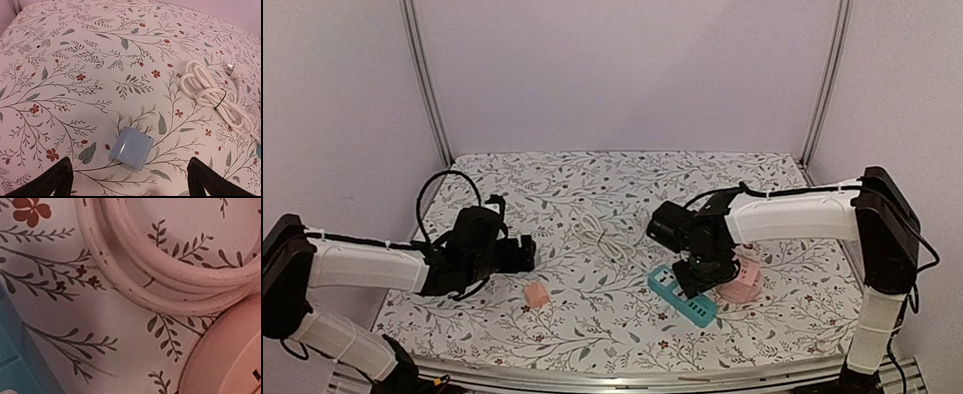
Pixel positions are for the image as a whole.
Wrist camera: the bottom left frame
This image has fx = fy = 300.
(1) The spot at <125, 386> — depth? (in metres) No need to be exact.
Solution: Its depth is about 0.13 metres.
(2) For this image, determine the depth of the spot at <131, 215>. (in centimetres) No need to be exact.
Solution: About 12 centimetres.
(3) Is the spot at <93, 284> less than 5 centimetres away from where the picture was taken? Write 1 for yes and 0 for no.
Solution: 0
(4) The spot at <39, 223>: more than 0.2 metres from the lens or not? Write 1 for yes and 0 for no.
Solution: 0
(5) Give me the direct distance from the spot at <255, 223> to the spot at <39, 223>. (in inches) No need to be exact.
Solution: I'd say 4 inches.
